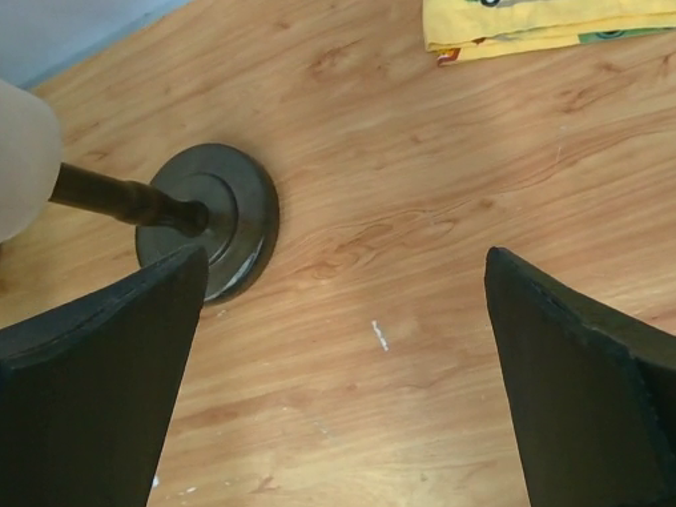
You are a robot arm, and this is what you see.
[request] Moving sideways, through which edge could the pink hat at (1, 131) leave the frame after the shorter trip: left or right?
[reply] left
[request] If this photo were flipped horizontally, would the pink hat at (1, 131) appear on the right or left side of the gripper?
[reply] right
